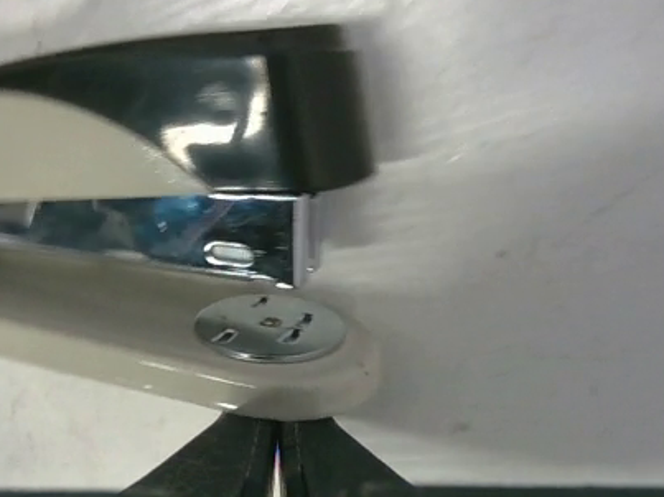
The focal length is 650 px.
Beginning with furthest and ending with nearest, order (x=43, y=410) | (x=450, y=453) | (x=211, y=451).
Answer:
(x=43, y=410)
(x=450, y=453)
(x=211, y=451)

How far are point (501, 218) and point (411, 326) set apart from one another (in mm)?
29

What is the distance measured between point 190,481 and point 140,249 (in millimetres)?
50

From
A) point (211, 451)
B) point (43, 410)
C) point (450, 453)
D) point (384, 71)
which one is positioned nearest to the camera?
point (211, 451)

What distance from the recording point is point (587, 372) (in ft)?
0.418

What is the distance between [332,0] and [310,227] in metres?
0.039

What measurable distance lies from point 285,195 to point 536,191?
4.6 centimetres

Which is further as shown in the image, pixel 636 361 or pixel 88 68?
pixel 636 361

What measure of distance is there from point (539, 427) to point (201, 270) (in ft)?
0.252

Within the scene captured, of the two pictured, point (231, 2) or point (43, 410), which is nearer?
point (231, 2)

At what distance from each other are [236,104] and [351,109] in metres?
0.019

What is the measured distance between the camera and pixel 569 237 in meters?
0.119

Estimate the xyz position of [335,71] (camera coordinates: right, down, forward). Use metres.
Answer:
(0.000, -0.027, 0.101)

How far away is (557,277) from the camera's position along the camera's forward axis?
12.2 centimetres

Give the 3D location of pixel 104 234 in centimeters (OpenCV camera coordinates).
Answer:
(-4.2, -0.3, 11.7)

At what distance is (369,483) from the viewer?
80 mm

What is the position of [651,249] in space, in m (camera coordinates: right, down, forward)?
(0.055, 0.000, 0.116)

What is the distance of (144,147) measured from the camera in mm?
102

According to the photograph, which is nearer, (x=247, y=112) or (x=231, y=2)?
(x=247, y=112)

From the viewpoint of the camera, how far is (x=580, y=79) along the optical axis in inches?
4.31

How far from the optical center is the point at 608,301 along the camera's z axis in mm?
121

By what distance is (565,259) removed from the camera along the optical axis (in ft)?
0.396

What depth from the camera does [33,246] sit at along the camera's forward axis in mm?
122
